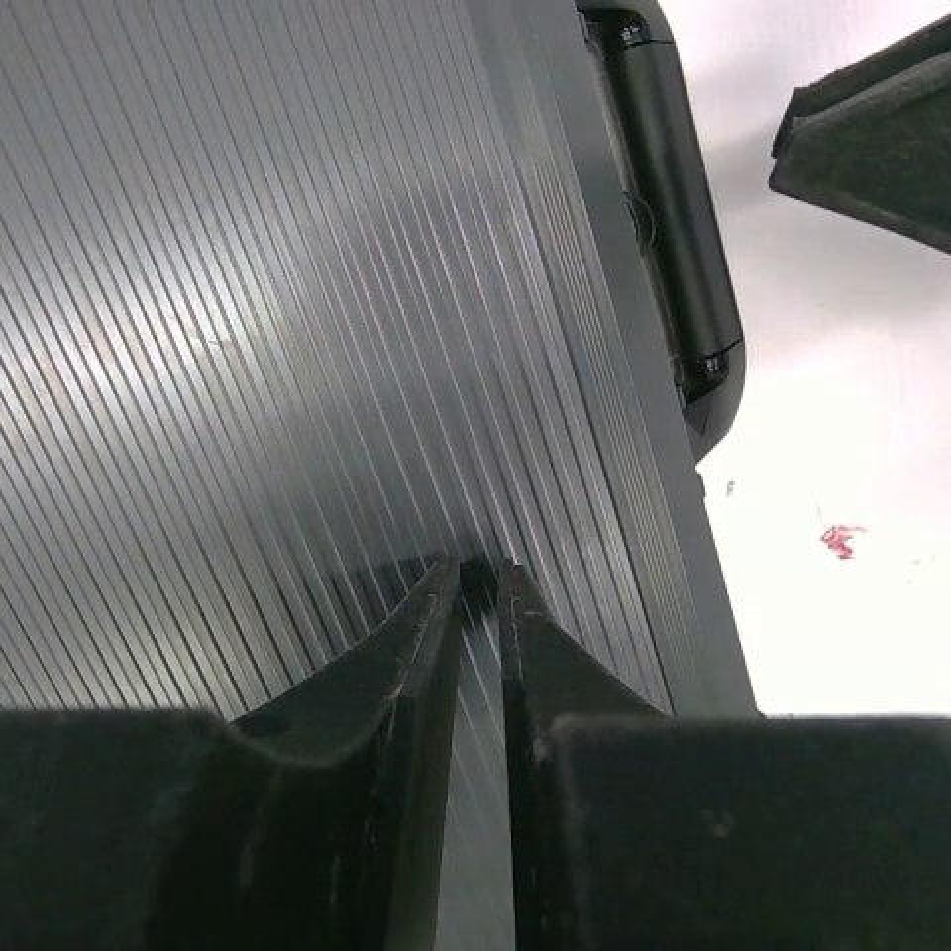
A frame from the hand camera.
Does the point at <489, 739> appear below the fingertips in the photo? Yes.
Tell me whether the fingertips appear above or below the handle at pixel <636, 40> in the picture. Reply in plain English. In the picture, the fingertips are below the handle at pixel <636, 40>.
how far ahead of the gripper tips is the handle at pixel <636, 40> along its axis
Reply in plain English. For the fingertips to be even with the handle at pixel <636, 40>, the arm must advance 0.144 m.
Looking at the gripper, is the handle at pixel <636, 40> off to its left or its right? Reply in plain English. Relative to my fingers, the handle at pixel <636, 40> is on my right.
